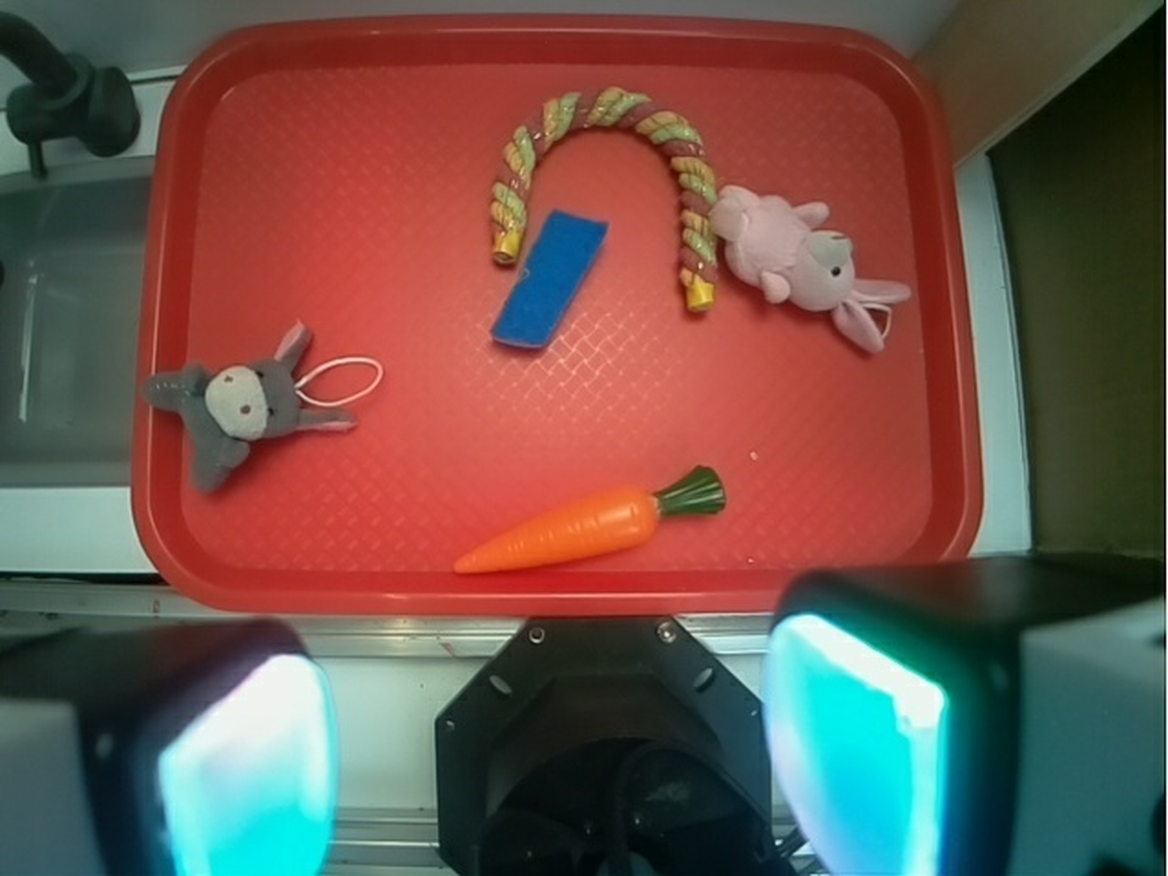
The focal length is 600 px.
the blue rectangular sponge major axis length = 6.9 centimetres.
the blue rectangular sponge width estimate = 2.7 centimetres.
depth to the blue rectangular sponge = 27.8 centimetres.
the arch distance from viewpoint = 29.8 centimetres.
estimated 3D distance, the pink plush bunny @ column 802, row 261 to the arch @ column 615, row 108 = 12.2 centimetres.
